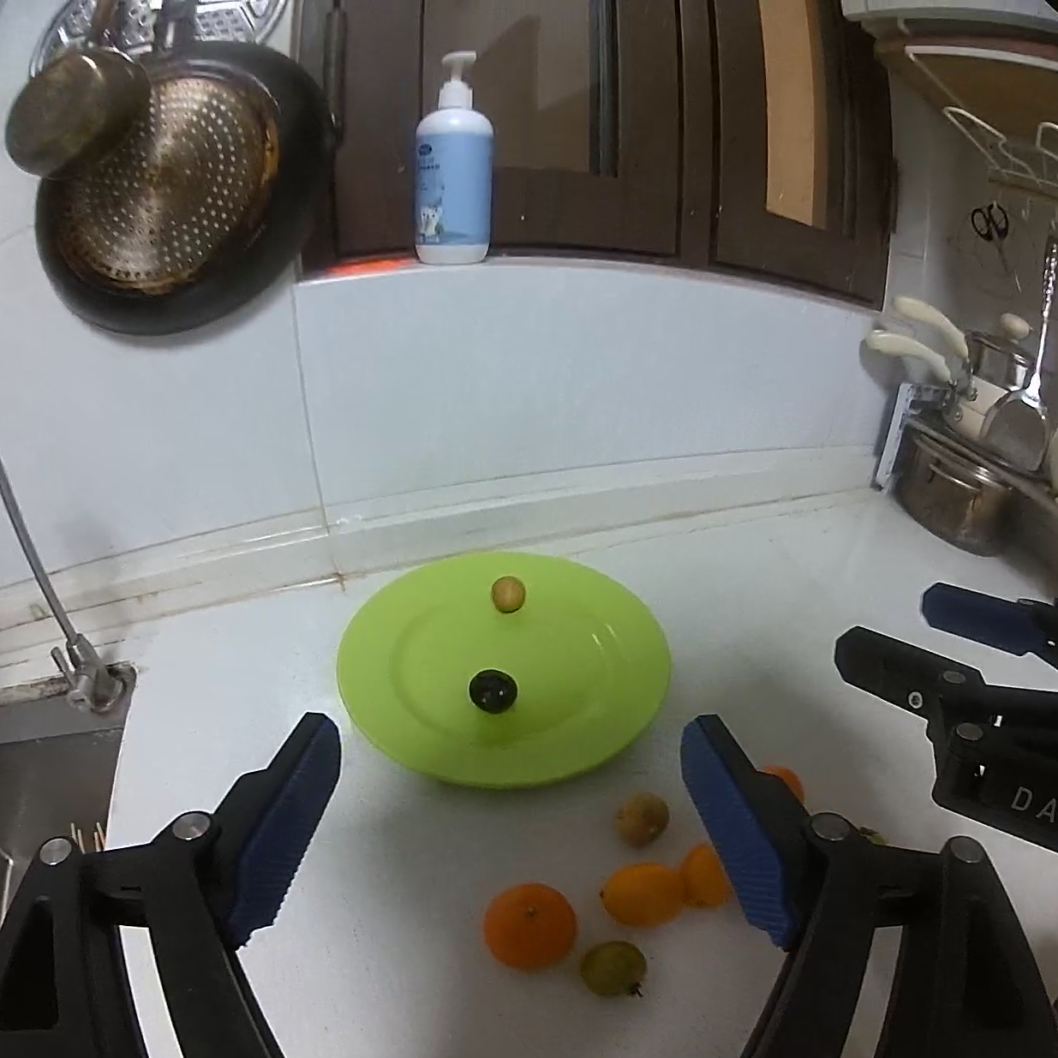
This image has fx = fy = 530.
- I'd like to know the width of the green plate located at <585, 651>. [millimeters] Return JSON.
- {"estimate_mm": 215}
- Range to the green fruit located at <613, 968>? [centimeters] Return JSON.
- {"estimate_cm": 17.4}
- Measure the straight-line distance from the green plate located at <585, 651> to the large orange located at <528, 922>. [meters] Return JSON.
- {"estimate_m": 0.203}
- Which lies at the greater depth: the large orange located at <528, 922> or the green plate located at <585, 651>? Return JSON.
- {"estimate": "green plate"}
